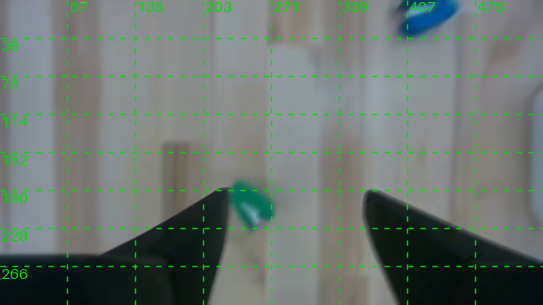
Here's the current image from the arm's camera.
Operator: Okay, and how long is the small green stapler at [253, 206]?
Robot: about 3.8 cm
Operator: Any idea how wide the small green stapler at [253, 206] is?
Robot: about 2.5 cm
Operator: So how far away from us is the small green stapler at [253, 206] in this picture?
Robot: about 21.2 cm
